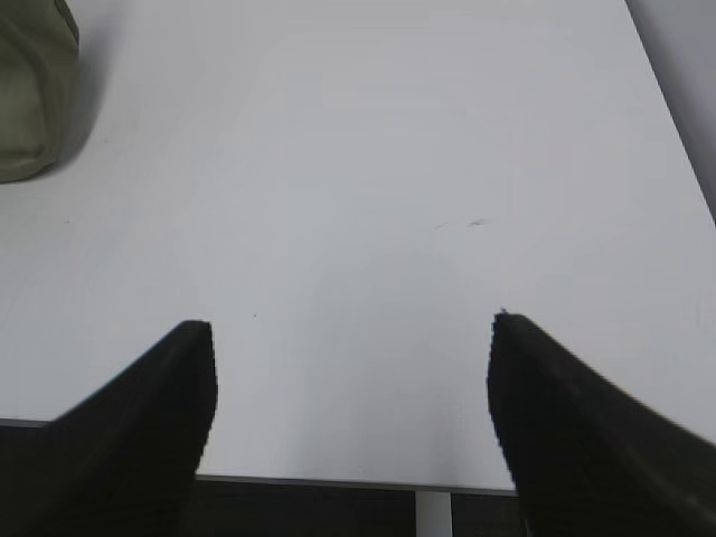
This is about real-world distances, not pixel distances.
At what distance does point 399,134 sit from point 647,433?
0.39 metres

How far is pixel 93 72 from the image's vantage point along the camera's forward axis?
1.552ft

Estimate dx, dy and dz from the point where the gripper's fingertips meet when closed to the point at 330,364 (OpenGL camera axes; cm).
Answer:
(-1.7, -4.6, -21.9)

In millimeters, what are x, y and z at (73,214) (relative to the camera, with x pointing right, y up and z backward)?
(-205, 24, -395)

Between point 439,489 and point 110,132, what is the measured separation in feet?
1.17

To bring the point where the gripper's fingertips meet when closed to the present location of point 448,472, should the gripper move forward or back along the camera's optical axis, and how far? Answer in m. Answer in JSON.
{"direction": "forward", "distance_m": 0.187}

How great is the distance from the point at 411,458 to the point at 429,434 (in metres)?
0.02

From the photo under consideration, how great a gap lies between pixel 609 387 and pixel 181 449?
7.4cm

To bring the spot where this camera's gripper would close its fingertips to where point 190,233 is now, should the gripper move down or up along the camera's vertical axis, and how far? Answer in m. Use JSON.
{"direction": "up", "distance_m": 0.036}

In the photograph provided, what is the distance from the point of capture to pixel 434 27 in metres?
0.52

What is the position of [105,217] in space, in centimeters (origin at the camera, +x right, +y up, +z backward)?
(-18.2, 2.2, -39.4)

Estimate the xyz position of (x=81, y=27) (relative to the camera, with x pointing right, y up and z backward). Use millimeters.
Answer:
(-254, 201, -504)

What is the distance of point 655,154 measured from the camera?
17.36 inches

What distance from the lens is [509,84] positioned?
1.575 ft

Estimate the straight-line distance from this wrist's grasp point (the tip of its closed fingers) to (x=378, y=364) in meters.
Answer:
0.23

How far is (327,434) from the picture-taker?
318 millimetres

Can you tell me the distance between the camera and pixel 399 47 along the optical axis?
50.2 centimetres

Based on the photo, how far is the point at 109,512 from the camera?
2.82 inches

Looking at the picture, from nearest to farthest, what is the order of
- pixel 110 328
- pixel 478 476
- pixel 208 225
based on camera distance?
pixel 478 476
pixel 110 328
pixel 208 225

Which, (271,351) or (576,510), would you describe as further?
(271,351)

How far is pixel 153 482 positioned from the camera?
88 mm

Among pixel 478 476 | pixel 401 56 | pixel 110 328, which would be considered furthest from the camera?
pixel 401 56

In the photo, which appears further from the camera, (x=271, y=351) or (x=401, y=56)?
(x=401, y=56)

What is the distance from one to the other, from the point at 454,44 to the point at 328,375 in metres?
0.33

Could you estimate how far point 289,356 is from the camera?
342 millimetres

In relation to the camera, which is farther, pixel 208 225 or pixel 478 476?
pixel 208 225

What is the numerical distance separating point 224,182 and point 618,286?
0.29 metres
